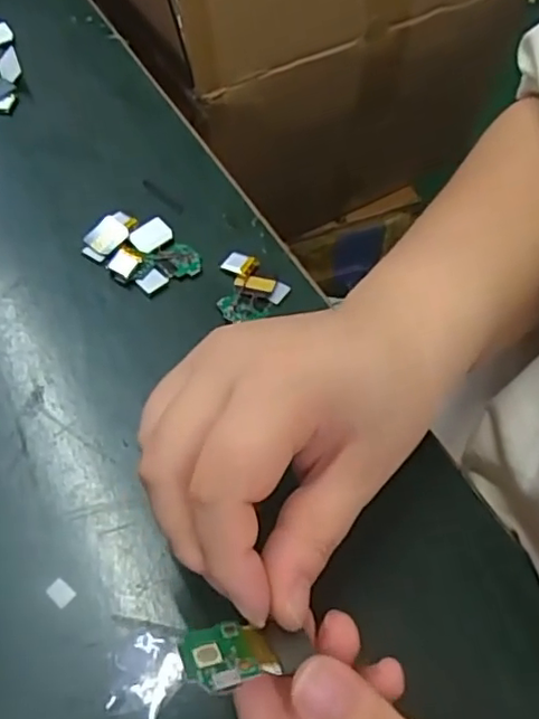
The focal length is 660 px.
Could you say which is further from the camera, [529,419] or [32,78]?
[32,78]

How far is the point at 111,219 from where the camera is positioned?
368 millimetres

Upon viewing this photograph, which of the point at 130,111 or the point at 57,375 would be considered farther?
the point at 130,111

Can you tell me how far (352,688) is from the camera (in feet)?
0.59

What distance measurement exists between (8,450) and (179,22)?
11.91 inches

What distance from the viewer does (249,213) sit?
39.4cm

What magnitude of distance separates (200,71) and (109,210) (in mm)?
164

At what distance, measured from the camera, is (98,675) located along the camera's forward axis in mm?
252

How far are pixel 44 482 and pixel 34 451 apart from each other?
17 millimetres

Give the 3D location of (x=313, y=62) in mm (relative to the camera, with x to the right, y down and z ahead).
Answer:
(33, -238, 534)

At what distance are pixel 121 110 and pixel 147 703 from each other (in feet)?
1.16

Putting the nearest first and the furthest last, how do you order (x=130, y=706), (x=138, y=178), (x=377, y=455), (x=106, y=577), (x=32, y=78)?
(x=377, y=455), (x=130, y=706), (x=106, y=577), (x=138, y=178), (x=32, y=78)

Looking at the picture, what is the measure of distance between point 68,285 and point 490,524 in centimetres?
23.9

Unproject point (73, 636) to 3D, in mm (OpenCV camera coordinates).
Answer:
(-78, 110, 258)

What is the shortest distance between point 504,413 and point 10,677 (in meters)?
0.24

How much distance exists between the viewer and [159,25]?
1.535 ft

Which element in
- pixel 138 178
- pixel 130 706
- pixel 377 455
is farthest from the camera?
pixel 138 178

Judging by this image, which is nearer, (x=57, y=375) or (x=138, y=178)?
(x=57, y=375)

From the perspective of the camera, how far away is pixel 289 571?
0.653 ft

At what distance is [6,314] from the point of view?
0.34 meters

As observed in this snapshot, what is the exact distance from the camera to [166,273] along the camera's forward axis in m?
0.36

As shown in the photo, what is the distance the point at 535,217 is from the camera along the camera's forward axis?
1.006ft

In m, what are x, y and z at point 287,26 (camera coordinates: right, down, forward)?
(0.012, -0.252, 0.502)
